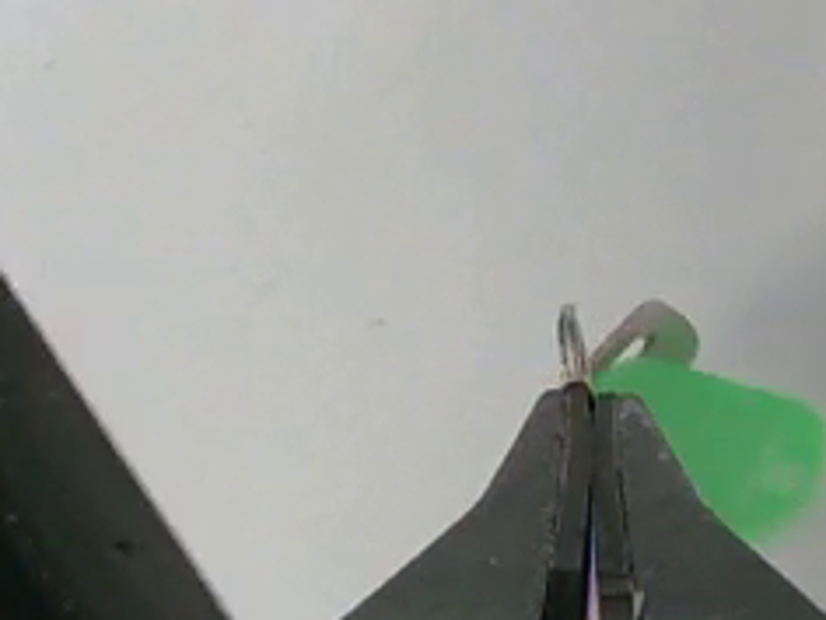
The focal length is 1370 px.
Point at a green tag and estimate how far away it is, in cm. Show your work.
Pixel: (747, 443)
Endpoints: (671, 362), (805, 505)
Apparent span = √((805 − 671)² + (505 − 362)²) = 196 px
Actual span ≈ 3.5 cm
Distance = focal length × actual span ÷ apparent span = 1370 × 3.5 ÷ 196 = 24.5 cm
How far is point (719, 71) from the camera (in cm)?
25.3
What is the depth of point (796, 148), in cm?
25.0
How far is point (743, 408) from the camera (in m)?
0.248
